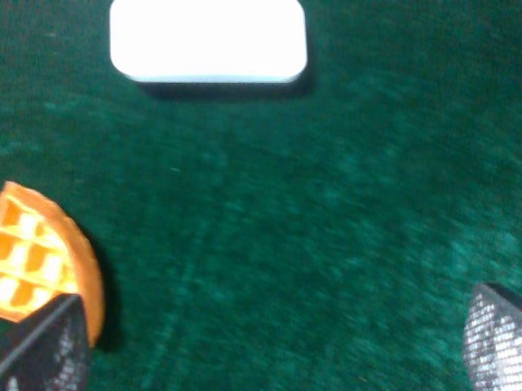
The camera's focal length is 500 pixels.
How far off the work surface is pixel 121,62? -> 2.4 centimeters
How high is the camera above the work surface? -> 35.2 centimeters
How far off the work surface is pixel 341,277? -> 0.0 centimeters
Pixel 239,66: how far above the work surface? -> 2.6 centimeters
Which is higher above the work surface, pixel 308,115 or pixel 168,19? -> Pixel 168,19
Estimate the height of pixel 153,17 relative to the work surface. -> 2.8 centimeters
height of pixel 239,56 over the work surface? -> 2.7 centimeters
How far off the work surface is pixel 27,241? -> 3.0 centimeters
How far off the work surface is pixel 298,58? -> 2.6 centimeters
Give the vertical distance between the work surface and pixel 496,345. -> 24.8 centimeters
